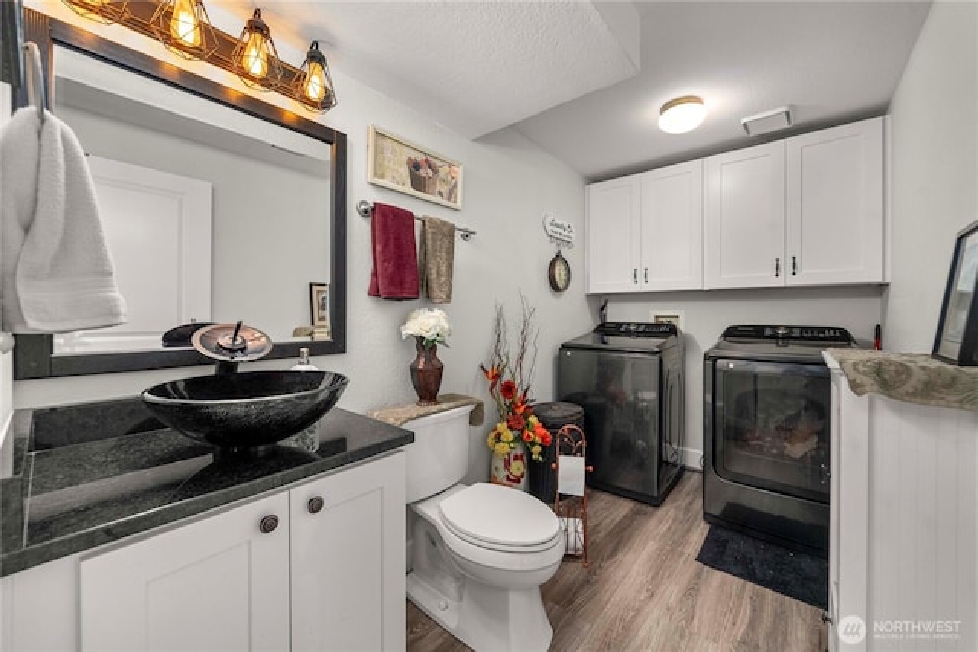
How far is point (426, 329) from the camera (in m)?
1.718
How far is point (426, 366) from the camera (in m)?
1.736
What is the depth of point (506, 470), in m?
2.131
